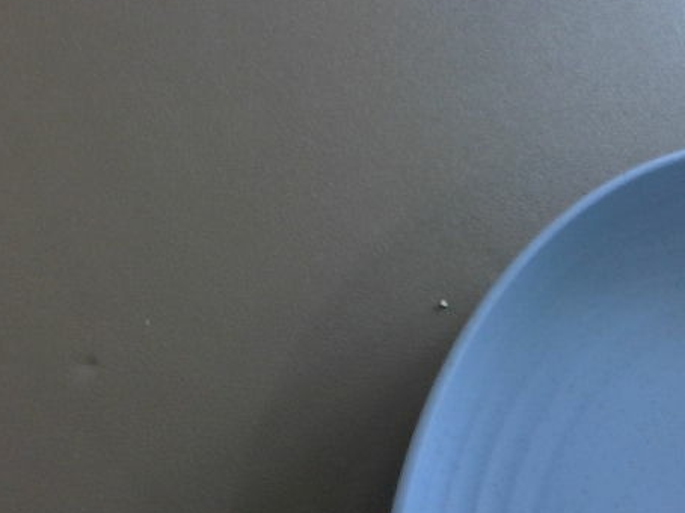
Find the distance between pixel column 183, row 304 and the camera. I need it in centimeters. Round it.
16 cm

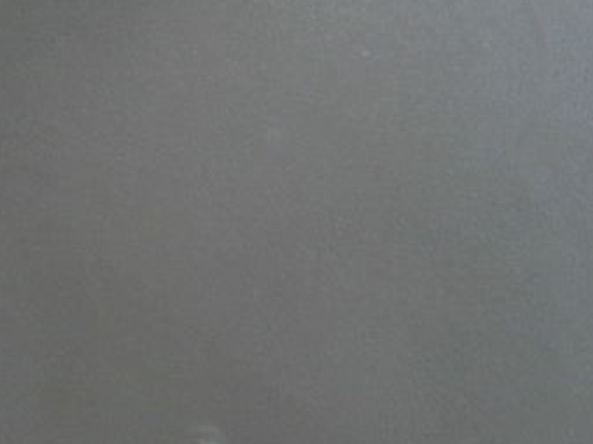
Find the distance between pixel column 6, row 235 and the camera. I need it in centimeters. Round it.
17 cm

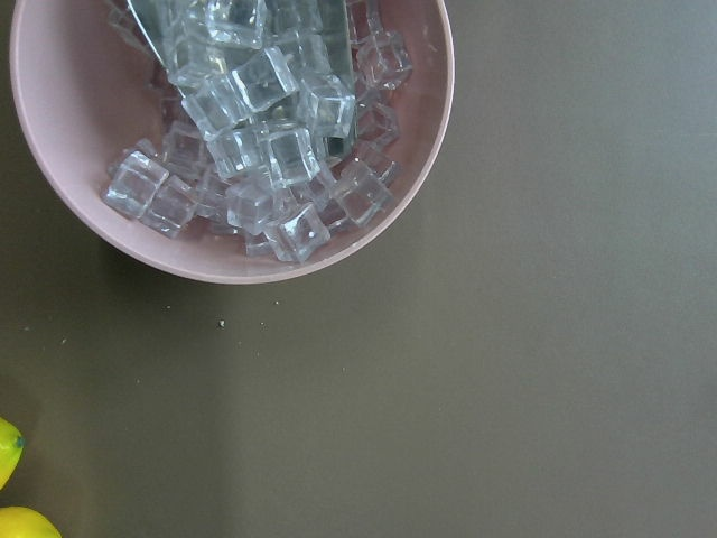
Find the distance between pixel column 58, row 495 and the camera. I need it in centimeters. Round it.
33 cm

